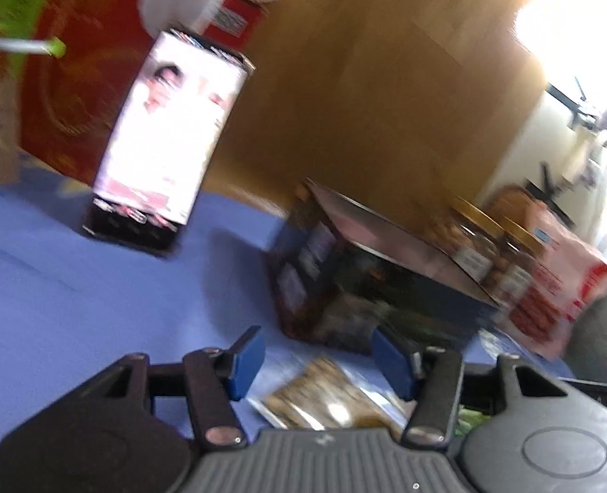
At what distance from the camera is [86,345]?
5.41 inches

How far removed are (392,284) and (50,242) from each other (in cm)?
23.2

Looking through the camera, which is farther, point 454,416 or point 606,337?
point 606,337

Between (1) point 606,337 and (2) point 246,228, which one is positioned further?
(1) point 606,337

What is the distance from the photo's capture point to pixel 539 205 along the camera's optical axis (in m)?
0.49

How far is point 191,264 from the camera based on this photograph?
0.24m

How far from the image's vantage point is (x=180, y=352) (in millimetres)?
168

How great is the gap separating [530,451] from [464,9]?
0.48 metres

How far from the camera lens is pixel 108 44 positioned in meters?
0.20

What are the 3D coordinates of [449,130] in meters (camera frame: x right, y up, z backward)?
(0.201, 0.164, -0.424)

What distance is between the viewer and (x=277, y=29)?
329 millimetres

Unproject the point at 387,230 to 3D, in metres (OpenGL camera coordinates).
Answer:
(0.089, 0.017, -0.357)

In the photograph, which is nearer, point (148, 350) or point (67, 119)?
point (148, 350)

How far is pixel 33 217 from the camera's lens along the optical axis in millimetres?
177

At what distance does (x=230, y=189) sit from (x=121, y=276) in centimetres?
23.1

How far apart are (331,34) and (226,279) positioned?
298 mm

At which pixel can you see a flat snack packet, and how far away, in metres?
(316, 398), 0.186 metres

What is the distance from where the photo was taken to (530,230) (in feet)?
1.64
